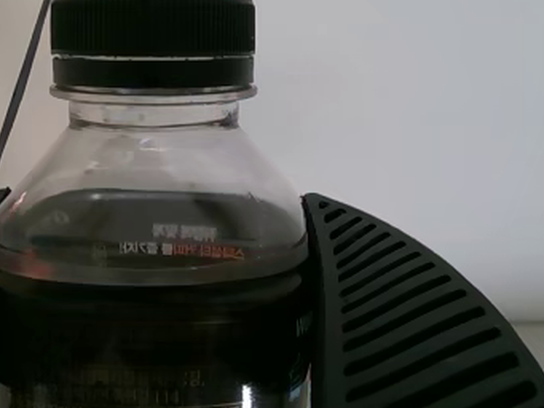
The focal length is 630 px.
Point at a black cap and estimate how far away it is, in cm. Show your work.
Pixel: (115, 39)
Endpoints: (51, 39), (254, 39)
Span in the image = 254 - 51 = 203 px
Real span ≈ 3.6 cm
Distance = focal length × real span / span in the image = 630 × 3.6 / 203 = 11.2 cm
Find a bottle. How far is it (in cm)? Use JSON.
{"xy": [144, 302], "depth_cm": 9.5}
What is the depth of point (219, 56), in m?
0.105
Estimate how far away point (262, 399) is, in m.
0.101
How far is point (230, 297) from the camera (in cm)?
9.6
